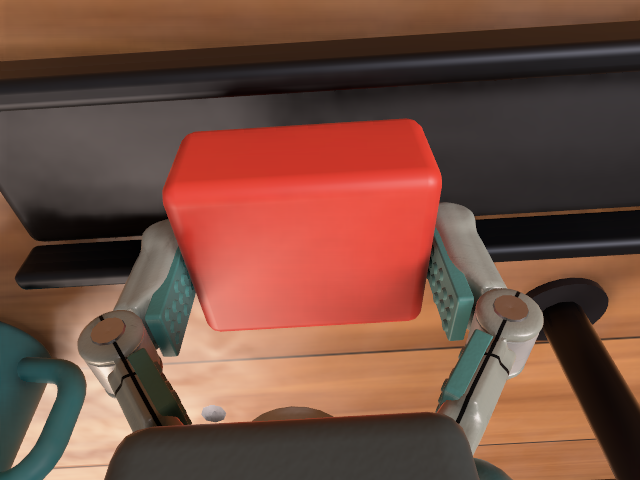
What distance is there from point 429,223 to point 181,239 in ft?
0.181

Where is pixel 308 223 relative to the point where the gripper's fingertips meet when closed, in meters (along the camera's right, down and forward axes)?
(0.000, -0.004, -0.024)

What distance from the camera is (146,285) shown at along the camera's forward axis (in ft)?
0.325

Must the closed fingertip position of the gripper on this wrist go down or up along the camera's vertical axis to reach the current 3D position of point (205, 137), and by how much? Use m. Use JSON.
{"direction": "up", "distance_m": 0.025}

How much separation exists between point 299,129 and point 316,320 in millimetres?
50

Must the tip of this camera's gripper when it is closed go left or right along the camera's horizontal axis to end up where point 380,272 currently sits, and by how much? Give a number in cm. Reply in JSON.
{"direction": "right", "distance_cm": 1.8}

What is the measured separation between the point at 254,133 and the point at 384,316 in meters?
0.058

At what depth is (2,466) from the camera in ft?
0.609

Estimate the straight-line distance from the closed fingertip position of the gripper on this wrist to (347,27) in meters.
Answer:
0.062

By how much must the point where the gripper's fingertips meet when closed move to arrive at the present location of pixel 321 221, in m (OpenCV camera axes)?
(0.003, -0.004, -0.025)

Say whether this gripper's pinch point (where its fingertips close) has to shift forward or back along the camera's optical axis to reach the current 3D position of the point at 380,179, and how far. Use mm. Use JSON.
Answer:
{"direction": "back", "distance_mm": 30}

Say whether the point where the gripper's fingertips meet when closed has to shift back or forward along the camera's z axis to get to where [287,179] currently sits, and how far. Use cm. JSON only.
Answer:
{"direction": "back", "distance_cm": 2.9}

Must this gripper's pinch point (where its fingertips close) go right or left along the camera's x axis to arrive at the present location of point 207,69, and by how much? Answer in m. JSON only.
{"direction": "left", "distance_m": 0.024}

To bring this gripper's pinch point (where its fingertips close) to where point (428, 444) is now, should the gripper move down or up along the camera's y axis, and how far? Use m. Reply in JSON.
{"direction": "down", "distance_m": 0.017}

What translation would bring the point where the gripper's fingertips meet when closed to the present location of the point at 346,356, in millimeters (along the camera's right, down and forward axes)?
(17, 63, 119)

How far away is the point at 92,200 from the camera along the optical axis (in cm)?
14.9

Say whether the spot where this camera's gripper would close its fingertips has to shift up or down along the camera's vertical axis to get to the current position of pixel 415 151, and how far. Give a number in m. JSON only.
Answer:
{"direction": "up", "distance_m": 0.020}

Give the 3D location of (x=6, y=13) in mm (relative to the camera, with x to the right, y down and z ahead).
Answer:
(-86, -62, 120)

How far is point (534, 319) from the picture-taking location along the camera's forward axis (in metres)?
0.087

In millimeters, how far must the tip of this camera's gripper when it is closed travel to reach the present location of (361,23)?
64
